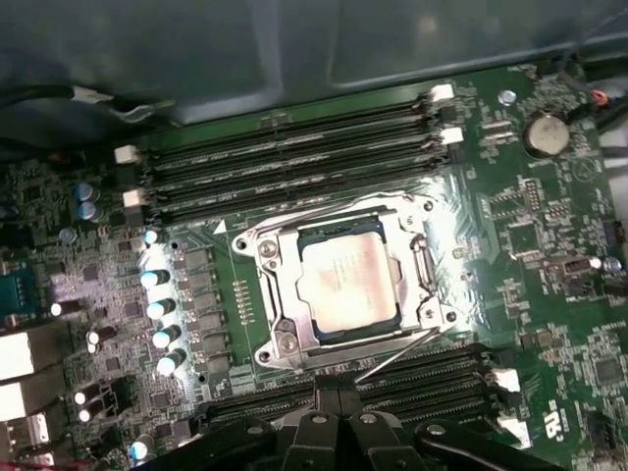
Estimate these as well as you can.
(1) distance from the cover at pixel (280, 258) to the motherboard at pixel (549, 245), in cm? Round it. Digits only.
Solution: 14
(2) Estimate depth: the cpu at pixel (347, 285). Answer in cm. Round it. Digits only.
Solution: 18
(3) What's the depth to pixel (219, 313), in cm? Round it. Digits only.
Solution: 18
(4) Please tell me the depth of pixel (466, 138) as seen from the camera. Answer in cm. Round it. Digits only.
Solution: 20
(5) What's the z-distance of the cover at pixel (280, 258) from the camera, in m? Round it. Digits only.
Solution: 0.19
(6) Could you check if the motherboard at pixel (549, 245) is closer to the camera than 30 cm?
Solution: yep
